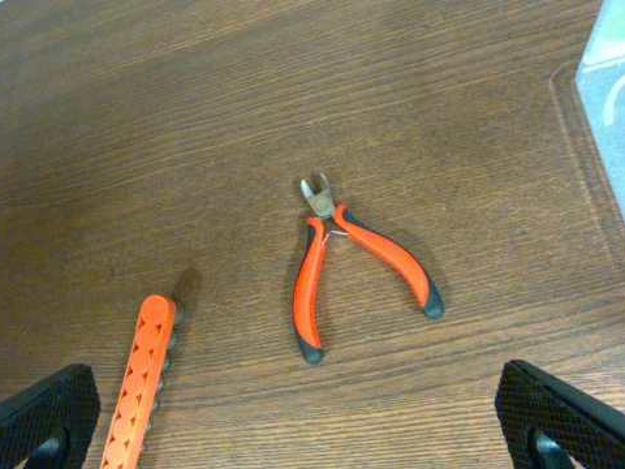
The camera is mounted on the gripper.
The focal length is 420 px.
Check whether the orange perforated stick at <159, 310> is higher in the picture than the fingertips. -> Yes.
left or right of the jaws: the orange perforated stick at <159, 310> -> Easy: left.
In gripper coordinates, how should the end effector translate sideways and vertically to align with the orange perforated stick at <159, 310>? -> Move the gripper 3.3 inches left and 3.1 inches down.
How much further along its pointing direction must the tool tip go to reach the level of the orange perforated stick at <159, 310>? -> It's 5.4 inches.
